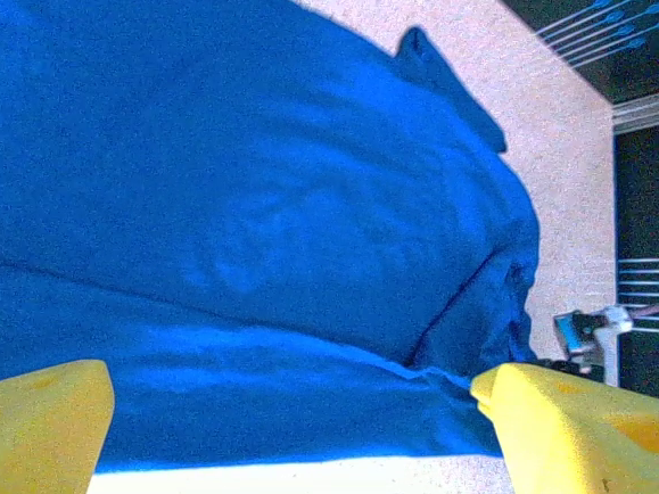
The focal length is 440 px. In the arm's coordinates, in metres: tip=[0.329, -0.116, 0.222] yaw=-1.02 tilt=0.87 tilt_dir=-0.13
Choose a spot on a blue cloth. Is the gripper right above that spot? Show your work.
Blue cloth: pixel (199, 191)
Where the gripper would land: (90, 327)
Error right in the picture ≈ 0.064 m
Error up in the picture ≈ 0.090 m
Picture right, in the arm's axes = (cos(yaw), sin(yaw)) = (cos(-1.02), sin(-1.02)) = (0.523, -0.852)
Picture up, in the arm's axes = (-sin(yaw), cos(yaw)) = (0.852, 0.523)
Move = error right × picture right + error up × picture up = 0.064 × (0.523, -0.852) + 0.090 × (0.852, 0.523) = (0.110, -0.007) m
New position = tip + move = (0.329, -0.116) + (0.110, -0.007) = (0.439, -0.123) m
Distance to move = √(0.110² + (-0.007)²) = 0.110 m
Lined up (within 0.02 m)? 0.110 ≥ 0.02, so no
